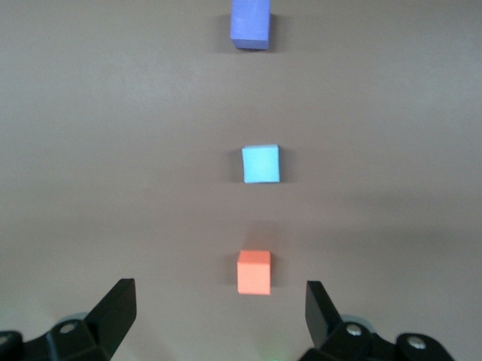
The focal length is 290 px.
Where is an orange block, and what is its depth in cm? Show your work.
Position in the image: (253, 262)
Opposite edges: (253, 250), (253, 294)
Span in pixels = 294 − 250 = 44 px
Actual span ≈ 8.3 cm
Depth = focal length × actual span ÷ span in pixels = 290 × 8.3 ÷ 44 = 54.7 cm
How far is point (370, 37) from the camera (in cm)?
49.9
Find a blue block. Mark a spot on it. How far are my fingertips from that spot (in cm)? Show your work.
Where the fingertips would meet: pixel (223, 287), depth ≈ 16.4 cm
Blue block: pixel (250, 14), depth ≈ 46.1 cm
Ahead = object depth − fingertip depth = 46.1 − 16.4 = 29.7 cm
Right of the fingertips ≈ 2.3 cm
Down from the fingertips ≈ -32.6 cm
Straight-line distance = √(ahead² + right² + down²) = √(29.7² + 2.3² + (-32.6)²) = 44.2 cm
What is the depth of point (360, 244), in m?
0.57
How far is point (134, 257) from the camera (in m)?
0.63
